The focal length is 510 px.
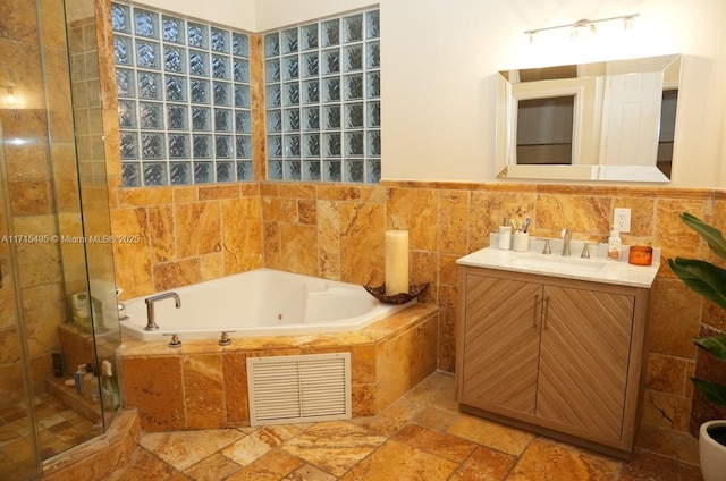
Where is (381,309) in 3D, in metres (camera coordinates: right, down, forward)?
(0.10, 0.38, 2.84)

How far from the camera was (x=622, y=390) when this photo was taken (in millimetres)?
2092

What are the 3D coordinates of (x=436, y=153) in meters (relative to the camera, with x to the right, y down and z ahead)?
(0.42, -0.50, 2.96)

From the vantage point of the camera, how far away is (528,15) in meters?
2.55

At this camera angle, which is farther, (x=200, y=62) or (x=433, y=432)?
(x=200, y=62)

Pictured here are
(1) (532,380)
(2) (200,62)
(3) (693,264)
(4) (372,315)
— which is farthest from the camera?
(2) (200,62)

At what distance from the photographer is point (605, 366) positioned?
212cm

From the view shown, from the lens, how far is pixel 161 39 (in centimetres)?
312

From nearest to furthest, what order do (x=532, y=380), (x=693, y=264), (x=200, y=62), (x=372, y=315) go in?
(x=693, y=264) < (x=532, y=380) < (x=372, y=315) < (x=200, y=62)

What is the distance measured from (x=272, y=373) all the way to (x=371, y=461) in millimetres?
615

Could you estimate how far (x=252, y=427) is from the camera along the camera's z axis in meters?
2.47

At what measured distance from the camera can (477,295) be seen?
7.92ft

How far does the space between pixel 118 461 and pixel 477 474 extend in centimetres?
149

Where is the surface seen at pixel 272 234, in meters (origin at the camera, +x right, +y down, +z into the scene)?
(-0.67, -0.05, 3.78)

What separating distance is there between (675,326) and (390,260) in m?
1.43

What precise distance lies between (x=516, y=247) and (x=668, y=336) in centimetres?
79

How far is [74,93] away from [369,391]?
193 cm

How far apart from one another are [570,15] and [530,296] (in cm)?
136

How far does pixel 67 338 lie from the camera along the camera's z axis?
2.29m

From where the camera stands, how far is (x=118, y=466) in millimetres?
2148

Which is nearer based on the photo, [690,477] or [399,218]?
[690,477]

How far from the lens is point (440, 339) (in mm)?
3059

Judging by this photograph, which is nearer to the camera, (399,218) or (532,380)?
(532,380)
